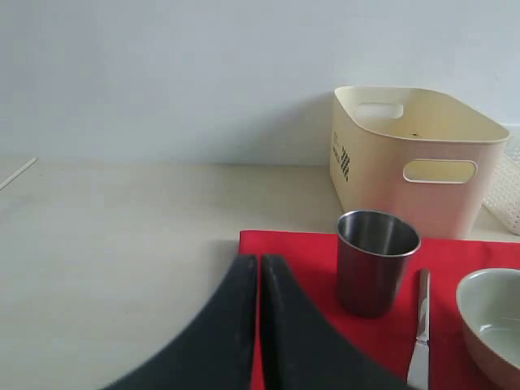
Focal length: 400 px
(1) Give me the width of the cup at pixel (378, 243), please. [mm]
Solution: It measures about 61 millimetres.
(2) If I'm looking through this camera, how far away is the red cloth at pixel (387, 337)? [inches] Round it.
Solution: Its depth is about 14 inches.
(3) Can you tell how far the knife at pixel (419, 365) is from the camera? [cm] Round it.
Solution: It's about 33 centimetres away.
